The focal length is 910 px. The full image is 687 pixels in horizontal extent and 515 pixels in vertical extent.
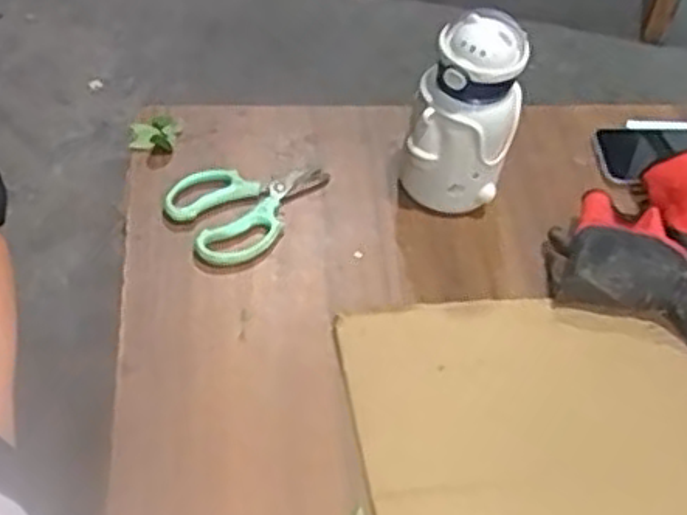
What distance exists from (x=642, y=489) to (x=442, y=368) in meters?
0.16

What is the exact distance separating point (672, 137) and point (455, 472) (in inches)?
16.79

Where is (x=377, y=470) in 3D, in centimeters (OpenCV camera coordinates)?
(2.3, 15.2, 66.5)

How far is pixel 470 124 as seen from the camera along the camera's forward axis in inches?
29.37

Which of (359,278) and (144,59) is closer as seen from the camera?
(359,278)

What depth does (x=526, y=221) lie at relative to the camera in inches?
33.00

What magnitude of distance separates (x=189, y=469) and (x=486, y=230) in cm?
34.2

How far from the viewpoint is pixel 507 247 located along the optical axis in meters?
0.82

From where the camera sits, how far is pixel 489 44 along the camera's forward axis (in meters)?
0.71

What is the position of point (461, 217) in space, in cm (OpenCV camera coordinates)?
(10.3, -3.6, 82.6)

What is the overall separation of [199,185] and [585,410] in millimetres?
373

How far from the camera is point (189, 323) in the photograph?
73.3 cm

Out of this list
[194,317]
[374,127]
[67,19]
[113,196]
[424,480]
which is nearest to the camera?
[424,480]

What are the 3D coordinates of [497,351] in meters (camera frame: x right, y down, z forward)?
(0.119, 0.073, 0.736)

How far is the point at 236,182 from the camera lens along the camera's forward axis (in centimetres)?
81.6

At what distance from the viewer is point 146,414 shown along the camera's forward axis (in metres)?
0.68

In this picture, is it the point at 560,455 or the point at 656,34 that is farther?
the point at 656,34

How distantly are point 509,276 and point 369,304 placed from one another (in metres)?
0.12

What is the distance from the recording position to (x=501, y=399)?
0.71 m

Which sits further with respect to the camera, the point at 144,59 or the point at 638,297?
the point at 144,59

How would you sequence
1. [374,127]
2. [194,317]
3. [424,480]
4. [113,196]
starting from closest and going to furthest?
[424,480]
[194,317]
[374,127]
[113,196]

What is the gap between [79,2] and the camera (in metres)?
2.04

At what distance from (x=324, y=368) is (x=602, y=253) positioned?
242 millimetres
